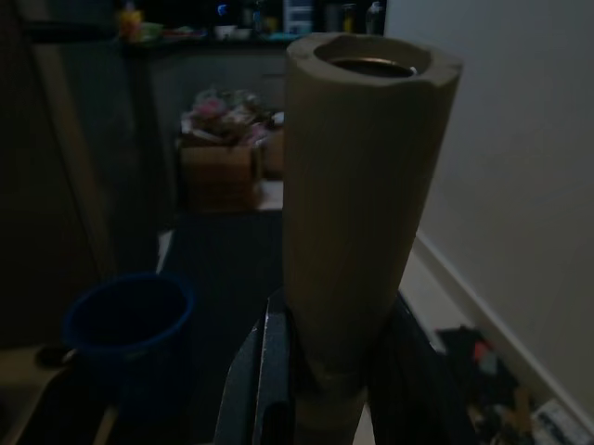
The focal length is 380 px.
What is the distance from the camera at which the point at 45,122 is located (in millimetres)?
703

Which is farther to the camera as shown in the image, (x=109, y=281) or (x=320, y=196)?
(x=109, y=281)

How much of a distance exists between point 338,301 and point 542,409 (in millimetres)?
865

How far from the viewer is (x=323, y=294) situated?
68 millimetres

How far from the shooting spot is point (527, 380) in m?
0.78

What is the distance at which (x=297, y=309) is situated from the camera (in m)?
0.07

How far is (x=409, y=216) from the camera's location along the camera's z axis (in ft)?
0.20

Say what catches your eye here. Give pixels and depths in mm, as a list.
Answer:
- broom handle (357, 185): 60 mm

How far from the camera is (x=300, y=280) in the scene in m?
0.07

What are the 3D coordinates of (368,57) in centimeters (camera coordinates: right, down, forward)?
(1.3, -3.0, 7.1)

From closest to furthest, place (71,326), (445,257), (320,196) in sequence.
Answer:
1. (320,196)
2. (71,326)
3. (445,257)

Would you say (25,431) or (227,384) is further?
(25,431)

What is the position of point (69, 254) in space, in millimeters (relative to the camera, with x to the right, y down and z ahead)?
(-498, 81, 825)

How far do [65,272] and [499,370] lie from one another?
986mm

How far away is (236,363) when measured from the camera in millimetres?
71

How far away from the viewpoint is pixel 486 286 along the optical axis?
0.93 metres

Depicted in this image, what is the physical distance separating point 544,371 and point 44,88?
1085mm
